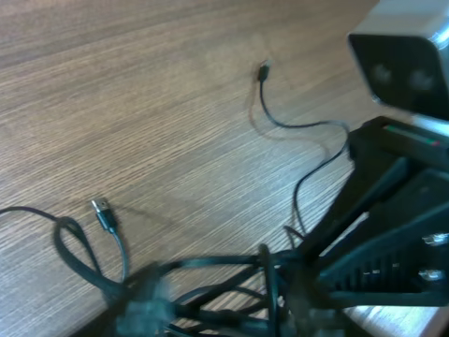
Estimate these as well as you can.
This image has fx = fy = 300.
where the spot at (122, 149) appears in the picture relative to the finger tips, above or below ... above
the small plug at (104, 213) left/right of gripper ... left
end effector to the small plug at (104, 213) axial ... 15.9 centimeters
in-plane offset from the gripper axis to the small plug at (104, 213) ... 11.5 centimeters to the left, then 8.6 centimeters down
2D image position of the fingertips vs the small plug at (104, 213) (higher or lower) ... lower
